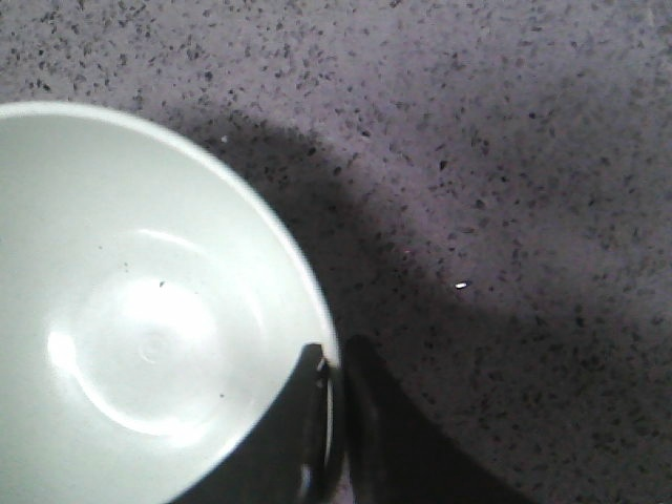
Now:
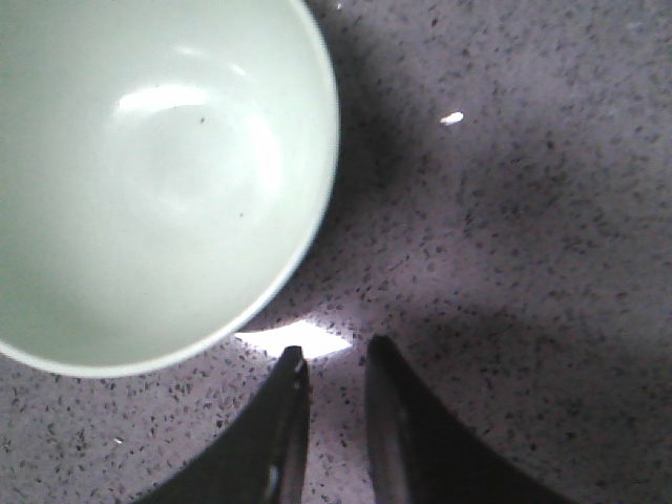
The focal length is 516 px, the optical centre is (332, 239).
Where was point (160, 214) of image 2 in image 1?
[125, 391]
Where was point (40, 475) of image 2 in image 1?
out of view
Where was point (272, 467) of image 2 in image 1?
on the gripper
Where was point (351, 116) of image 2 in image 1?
[345, 275]
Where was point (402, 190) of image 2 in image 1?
[406, 367]
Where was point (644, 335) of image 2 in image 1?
out of view
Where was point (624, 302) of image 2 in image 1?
out of view
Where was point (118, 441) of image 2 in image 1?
out of view
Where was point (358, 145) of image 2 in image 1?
[354, 310]
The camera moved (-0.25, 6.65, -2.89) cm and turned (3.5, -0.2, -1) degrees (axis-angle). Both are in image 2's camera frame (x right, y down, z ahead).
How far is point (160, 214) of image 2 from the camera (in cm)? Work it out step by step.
In image 1: (125, 391)
Lens distortion: small
Without the rotation = (125, 391) rotated by (-3.5, 0.2, 1) degrees = (120, 422)
Shift in y = 422 - 214 = 208 px
Pixels from centre = 422 - 239 = 183 px
Depth = (focal length * move down - pixels from centre * move ahead) / shift = (516 * 6.65 - 183 * (-2.89)) / 208 = (3431.4 - (-528.87)) / 208 = 3960.27 / 208 = 19.0 cm
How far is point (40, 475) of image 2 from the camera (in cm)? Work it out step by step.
In image 1: out of view, so can't triangulate
Estimated depth: about 19.6 cm
